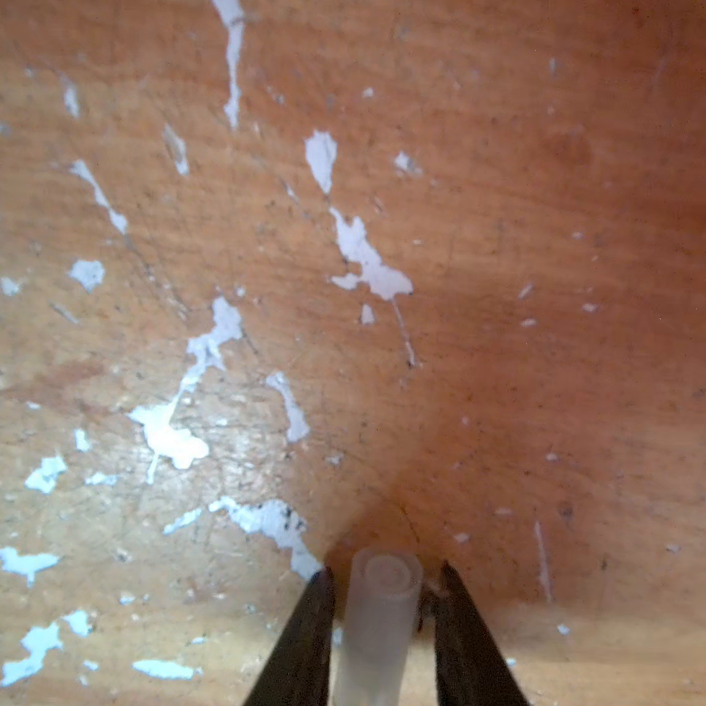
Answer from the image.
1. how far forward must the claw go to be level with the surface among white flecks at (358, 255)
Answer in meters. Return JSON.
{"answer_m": 0.020}
